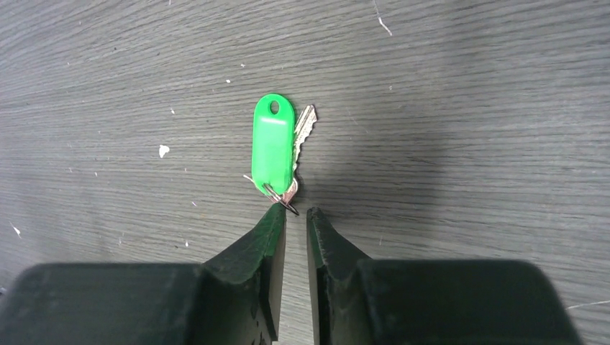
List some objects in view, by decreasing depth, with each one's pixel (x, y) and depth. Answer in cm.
1. green key tag: [274, 118]; 14.0 cm
2. silver metal key: [303, 126]; 13.8 cm

